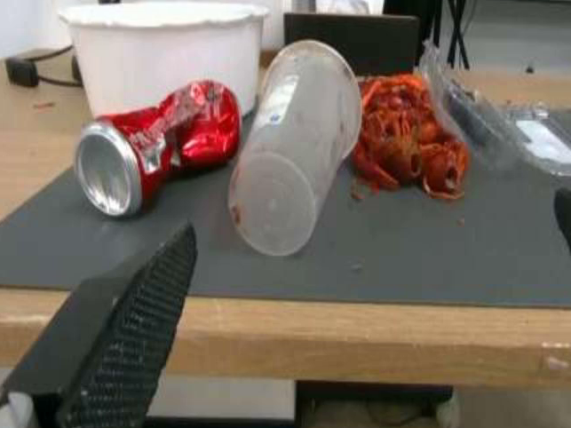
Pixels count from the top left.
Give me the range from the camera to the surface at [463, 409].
Approx. 121.7 cm

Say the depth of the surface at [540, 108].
Approx. 55.9 cm

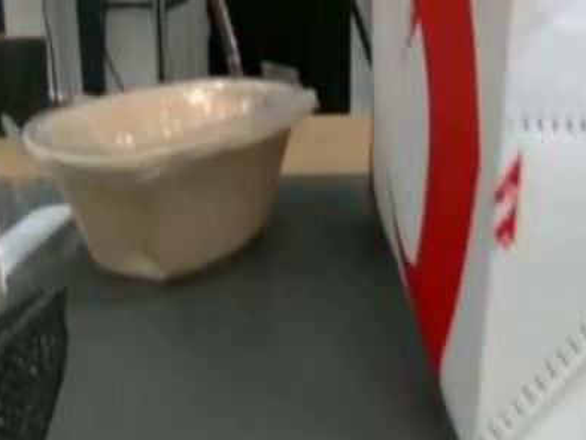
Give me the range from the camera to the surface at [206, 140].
Approx. 39.1 cm

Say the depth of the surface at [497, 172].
Approx. 23.5 cm

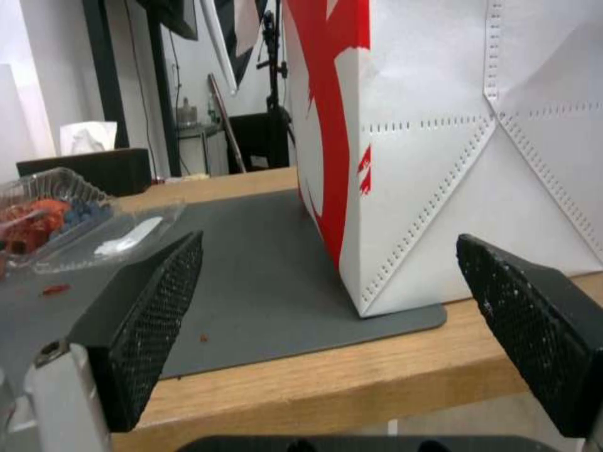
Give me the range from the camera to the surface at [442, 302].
Approx. 22.6 cm

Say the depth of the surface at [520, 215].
Approx. 21.7 cm

